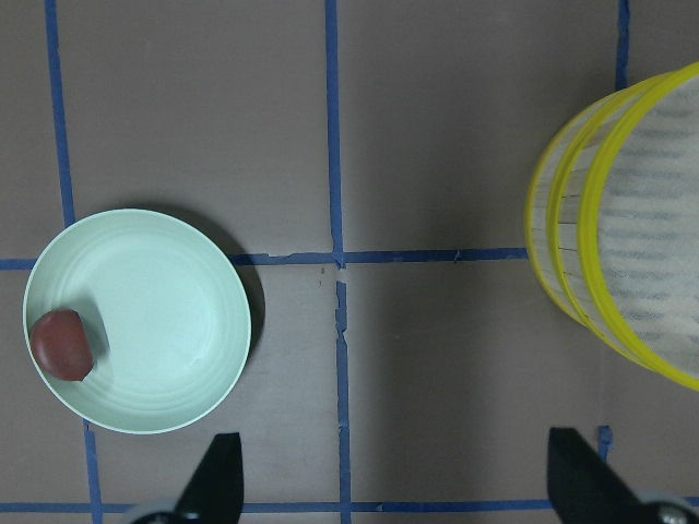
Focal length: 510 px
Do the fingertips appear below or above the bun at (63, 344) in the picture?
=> below
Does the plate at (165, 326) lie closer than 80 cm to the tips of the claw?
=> yes
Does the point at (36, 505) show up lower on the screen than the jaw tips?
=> yes
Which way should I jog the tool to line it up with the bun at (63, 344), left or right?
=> left
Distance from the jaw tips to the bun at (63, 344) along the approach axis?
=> 26 cm
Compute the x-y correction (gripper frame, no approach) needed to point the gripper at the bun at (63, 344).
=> 26 cm to the left, then 4 cm down
